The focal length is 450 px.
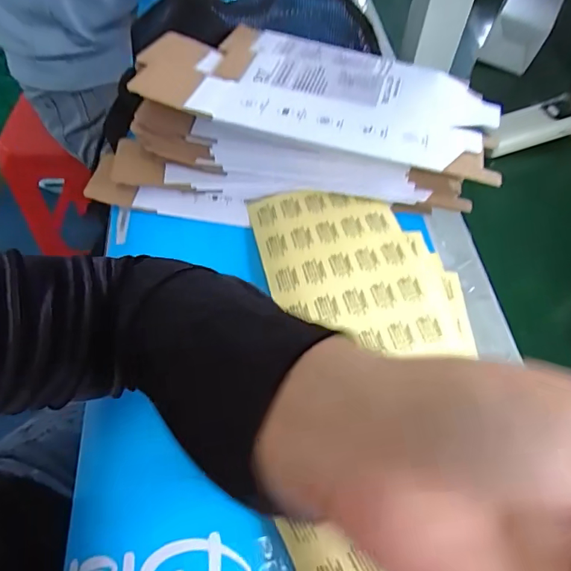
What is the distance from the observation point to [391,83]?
382mm

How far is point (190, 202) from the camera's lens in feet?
1.402

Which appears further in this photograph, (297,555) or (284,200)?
(284,200)

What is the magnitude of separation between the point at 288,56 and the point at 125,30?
0.482 metres

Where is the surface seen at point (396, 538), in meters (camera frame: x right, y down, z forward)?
(0.027, 0.062, 0.110)

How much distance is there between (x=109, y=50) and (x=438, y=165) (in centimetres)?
65.8

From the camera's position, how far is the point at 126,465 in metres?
0.295

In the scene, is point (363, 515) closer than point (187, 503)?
Yes

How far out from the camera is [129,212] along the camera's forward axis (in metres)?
0.423

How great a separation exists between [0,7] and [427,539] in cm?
84.5

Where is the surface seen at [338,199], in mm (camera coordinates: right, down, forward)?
(48, -79, 411)

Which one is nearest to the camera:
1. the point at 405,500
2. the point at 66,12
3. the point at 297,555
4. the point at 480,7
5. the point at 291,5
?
the point at 405,500

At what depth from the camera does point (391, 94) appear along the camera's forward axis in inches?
14.77

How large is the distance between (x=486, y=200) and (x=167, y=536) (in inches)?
17.87

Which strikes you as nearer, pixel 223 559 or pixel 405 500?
pixel 405 500

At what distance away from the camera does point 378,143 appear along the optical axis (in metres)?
0.335

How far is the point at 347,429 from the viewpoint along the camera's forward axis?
0.118 metres

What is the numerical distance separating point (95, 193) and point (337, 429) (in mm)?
376

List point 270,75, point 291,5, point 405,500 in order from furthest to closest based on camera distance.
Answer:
point 291,5, point 270,75, point 405,500

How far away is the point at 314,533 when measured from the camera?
0.874ft

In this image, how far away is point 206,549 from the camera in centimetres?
27.6

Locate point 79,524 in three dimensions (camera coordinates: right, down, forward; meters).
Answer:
(-0.130, 0.151, 0.283)

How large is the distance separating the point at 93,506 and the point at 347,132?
0.314 meters
